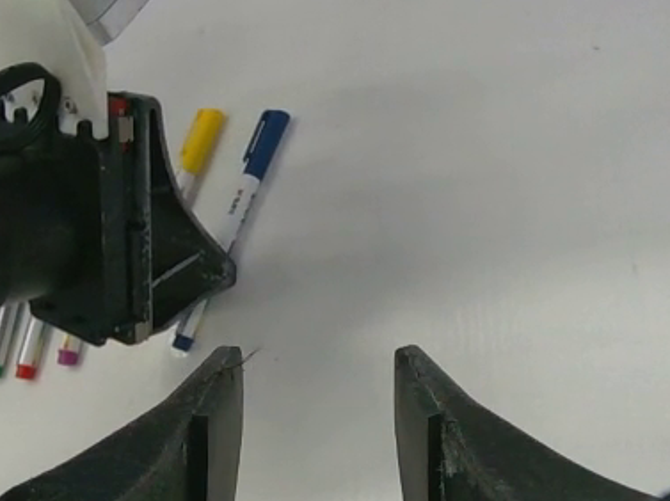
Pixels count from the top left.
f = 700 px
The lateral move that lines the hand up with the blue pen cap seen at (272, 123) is 2.6 centimeters to the left.
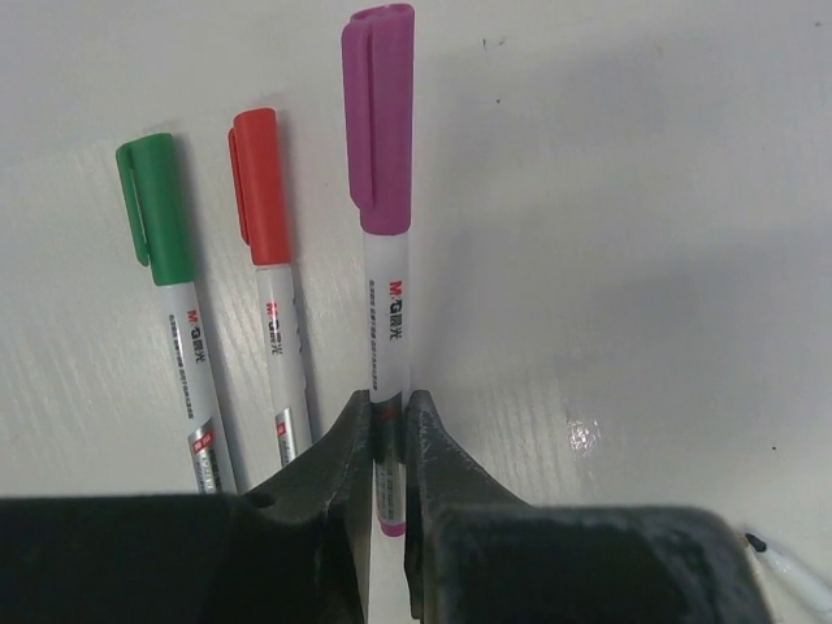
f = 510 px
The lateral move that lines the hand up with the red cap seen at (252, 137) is 3.7 centimeters to the left.
